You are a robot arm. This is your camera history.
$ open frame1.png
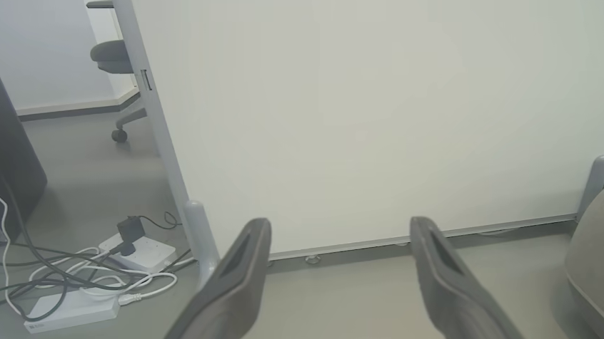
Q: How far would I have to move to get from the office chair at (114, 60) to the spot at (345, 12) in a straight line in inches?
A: 57.1 inches
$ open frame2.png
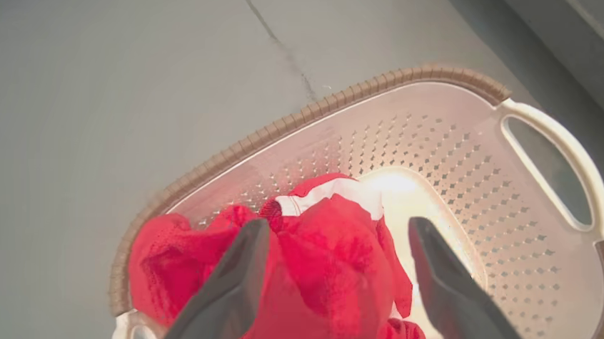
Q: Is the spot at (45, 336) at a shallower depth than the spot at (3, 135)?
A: yes
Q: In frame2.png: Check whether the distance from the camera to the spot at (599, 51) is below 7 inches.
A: no
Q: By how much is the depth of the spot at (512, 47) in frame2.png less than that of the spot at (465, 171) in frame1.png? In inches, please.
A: 14.4 inches
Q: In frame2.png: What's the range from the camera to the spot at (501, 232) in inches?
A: 10.1 inches
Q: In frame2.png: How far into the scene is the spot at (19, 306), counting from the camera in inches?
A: 13.9 inches
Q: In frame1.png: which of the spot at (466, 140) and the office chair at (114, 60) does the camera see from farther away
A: the office chair at (114, 60)
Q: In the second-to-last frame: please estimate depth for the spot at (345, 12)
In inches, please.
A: 23.9 inches
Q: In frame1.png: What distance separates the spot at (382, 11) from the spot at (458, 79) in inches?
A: 7.8 inches
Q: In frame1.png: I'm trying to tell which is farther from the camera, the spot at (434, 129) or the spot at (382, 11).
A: the spot at (434, 129)
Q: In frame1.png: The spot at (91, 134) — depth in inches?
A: 87.3 inches
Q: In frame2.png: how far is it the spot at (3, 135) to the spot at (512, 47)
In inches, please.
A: 22.6 inches
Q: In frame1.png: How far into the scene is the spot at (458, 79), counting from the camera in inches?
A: 26.0 inches
